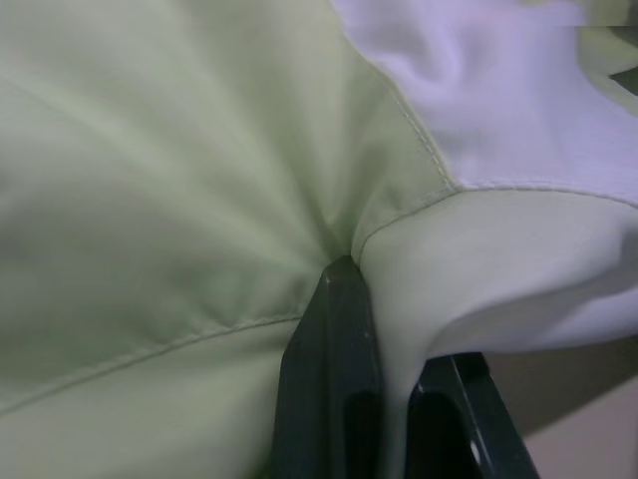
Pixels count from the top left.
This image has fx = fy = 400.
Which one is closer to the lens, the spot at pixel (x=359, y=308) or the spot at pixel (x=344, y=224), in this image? the spot at pixel (x=359, y=308)
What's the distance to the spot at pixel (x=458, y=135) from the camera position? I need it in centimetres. 8.6 cm
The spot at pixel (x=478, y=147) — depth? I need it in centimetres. 8.5 cm
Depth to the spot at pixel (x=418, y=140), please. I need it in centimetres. 8.5 cm
